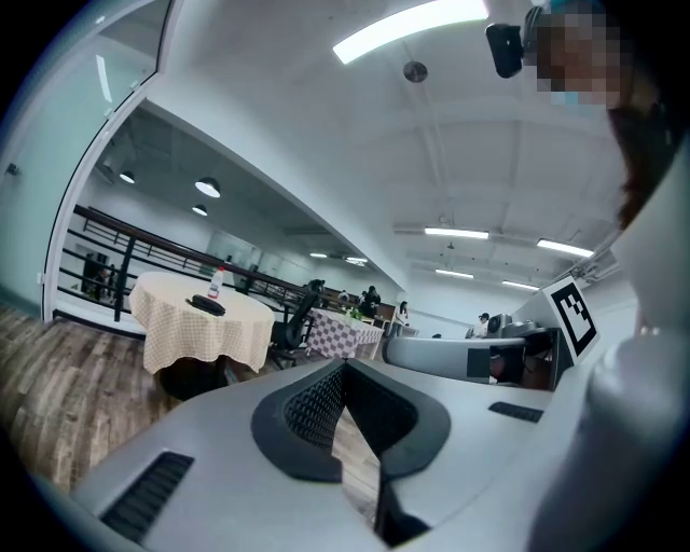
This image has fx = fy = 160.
Along the viewing axis, the spot at pixel x=475, y=247 lies beyond the spot at pixel x=273, y=317 by 2.71 meters.
In this image, the depth of the spot at pixel x=378, y=270 is roughly 4.42 meters.
The spot at pixel x=377, y=173 and the spot at pixel x=475, y=247 are 3.48 meters apart.
Relative to the camera, the spot at pixel x=302, y=184 sits at a depth of 2.14 meters.
The spot at pixel x=270, y=267 has a depth from the camera of 7.01 meters.
Of the spot at pixel x=289, y=347 and the spot at pixel x=377, y=173, the camera is farther from the spot at pixel x=377, y=173.
Going straight from the spot at pixel x=270, y=267 to the spot at pixel x=302, y=184 covers 5.67 meters.
